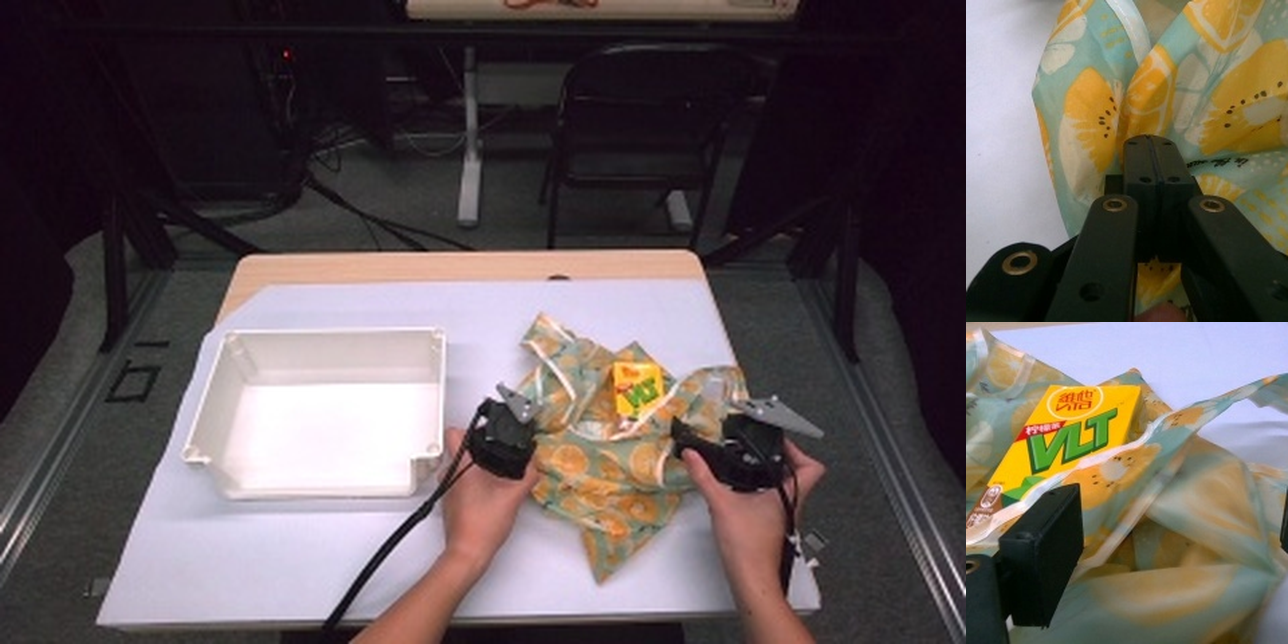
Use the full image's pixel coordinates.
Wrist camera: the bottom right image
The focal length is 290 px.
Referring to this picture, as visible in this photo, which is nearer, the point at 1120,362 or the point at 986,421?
the point at 986,421

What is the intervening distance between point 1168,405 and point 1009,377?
0.357 feet

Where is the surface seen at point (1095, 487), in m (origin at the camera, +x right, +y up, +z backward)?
(-0.013, -0.002, -0.124)

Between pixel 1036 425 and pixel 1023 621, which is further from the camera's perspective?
pixel 1036 425

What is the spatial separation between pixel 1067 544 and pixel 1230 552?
0.069 m

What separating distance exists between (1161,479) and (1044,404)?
0.098m

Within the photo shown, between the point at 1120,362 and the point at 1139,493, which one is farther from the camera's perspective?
the point at 1120,362

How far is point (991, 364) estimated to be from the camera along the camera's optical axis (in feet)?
0.675

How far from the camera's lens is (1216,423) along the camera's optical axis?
0.212 m

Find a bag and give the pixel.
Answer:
(1154, 524)

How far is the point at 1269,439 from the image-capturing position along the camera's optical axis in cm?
19.3

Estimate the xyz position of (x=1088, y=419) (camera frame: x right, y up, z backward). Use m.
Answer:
(-0.021, 0.037, -0.171)

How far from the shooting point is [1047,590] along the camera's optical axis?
0.070 metres

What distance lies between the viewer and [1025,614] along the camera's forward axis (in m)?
0.069

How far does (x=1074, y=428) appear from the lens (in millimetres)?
168

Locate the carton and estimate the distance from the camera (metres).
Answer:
(1067, 443), 0.161 metres

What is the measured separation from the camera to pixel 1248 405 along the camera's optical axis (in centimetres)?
21.7

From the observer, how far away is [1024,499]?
13.8 centimetres
